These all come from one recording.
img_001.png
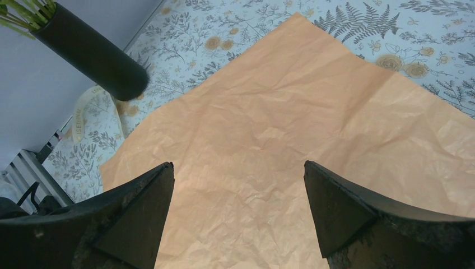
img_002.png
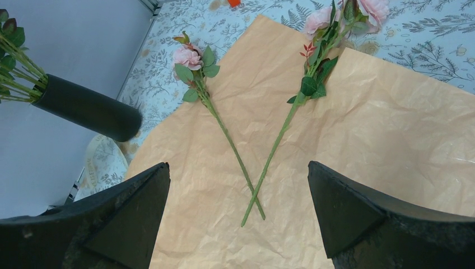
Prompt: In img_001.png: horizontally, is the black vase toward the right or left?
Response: left

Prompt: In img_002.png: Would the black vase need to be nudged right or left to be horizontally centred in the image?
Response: right

